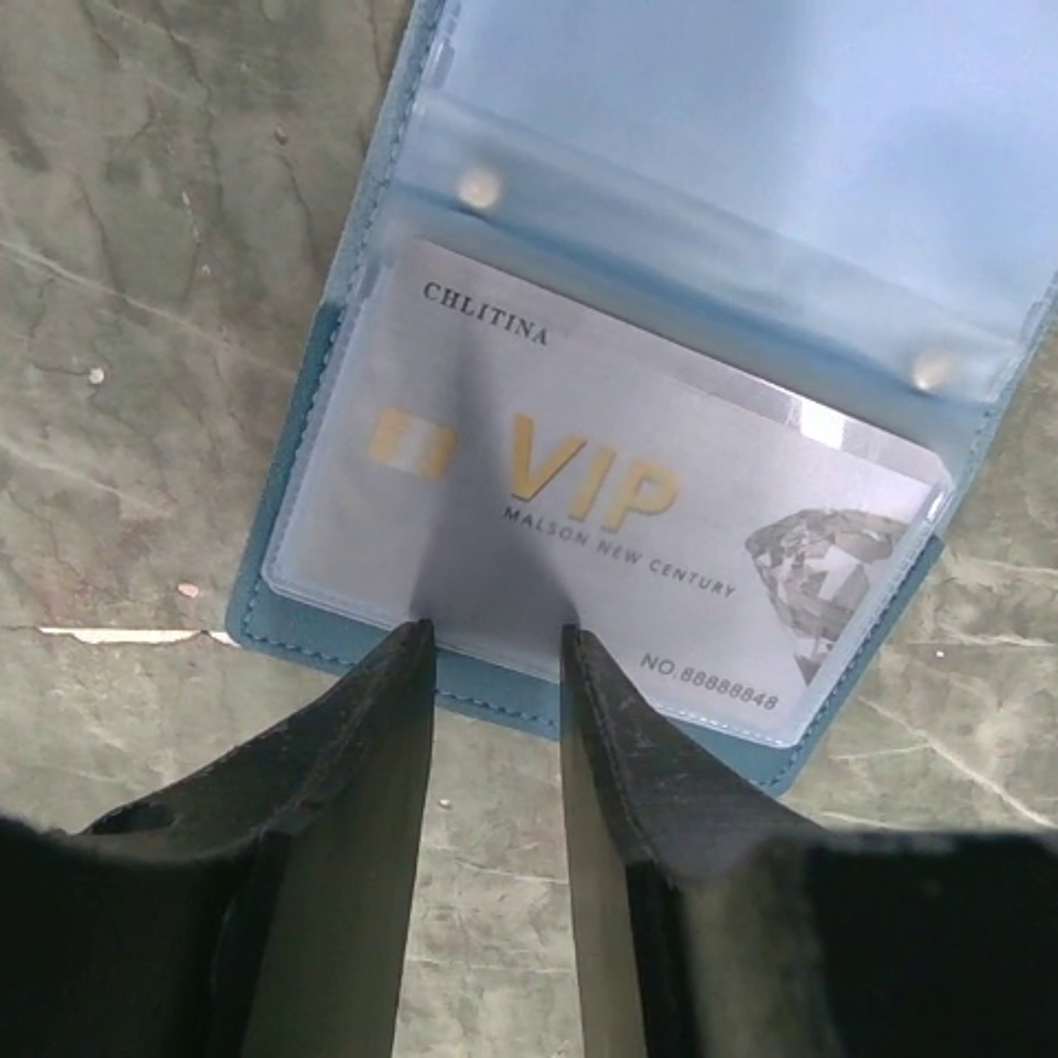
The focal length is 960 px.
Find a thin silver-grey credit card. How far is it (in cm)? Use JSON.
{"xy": [560, 474], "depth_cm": 14.2}
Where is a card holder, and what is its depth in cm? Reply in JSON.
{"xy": [728, 219], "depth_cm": 13.1}
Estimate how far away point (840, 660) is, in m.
0.16
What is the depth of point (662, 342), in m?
0.14
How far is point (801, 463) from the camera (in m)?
0.14
